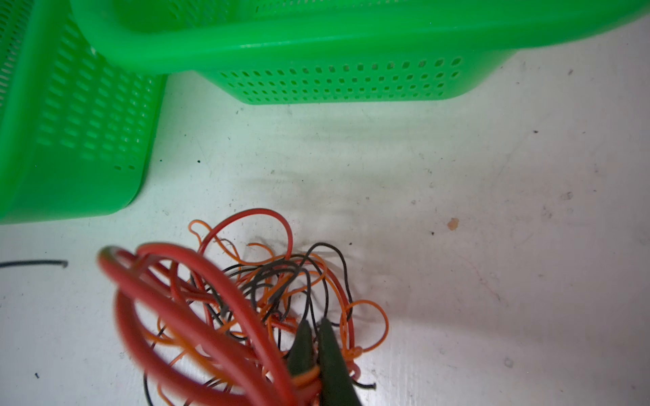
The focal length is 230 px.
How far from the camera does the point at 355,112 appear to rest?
0.566 ft

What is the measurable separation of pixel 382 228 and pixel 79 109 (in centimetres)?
20.6

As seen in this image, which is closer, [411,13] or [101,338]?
[411,13]

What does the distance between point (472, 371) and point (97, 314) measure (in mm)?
290

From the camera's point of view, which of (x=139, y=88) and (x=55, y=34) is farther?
(x=139, y=88)

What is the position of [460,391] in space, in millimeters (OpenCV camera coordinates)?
(86, 103, 132)

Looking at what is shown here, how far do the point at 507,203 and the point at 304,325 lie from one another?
0.464ft

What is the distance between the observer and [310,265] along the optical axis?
0.162 m

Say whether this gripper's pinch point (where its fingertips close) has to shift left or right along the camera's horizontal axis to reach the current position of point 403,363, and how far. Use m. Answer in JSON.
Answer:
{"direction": "right", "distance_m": 0.058}

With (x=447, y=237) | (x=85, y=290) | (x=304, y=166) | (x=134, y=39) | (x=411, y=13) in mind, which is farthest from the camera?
(x=85, y=290)

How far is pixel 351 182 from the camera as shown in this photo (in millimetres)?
165

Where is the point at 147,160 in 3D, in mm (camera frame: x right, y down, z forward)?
(-151, -36, 209)

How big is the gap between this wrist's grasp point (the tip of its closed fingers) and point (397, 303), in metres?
0.077

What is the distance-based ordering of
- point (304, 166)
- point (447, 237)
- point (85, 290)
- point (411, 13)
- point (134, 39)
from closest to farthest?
point (411, 13) → point (134, 39) → point (447, 237) → point (304, 166) → point (85, 290)

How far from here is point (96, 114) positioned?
15.2 cm

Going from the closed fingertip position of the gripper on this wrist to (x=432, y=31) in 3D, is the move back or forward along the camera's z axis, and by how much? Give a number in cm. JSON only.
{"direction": "back", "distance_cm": 2.3}

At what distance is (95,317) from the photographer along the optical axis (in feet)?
0.656

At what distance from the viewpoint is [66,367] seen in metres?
0.199

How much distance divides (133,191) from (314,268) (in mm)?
170

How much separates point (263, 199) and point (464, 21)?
14.8 cm

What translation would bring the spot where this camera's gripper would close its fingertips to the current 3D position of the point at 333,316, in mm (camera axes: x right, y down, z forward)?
(15, 22, 59)

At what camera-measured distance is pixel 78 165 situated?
0.147 metres

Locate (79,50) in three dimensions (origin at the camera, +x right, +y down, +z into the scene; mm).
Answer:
(-135, -82, 131)

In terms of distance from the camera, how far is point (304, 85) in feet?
0.464

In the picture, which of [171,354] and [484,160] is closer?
[484,160]

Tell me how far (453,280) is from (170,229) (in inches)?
8.52

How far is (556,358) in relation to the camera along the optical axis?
124 millimetres
